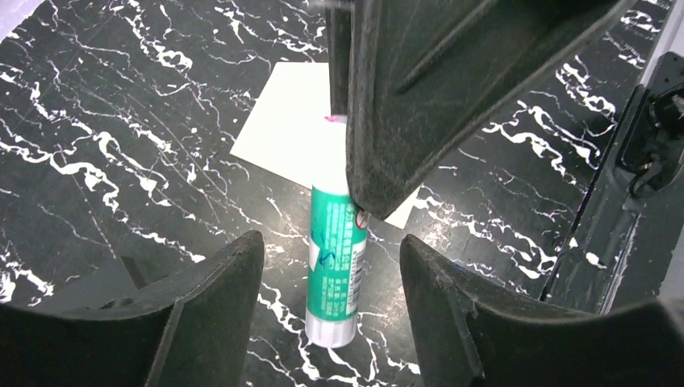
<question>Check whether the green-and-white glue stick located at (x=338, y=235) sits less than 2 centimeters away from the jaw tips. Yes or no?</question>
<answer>no</answer>
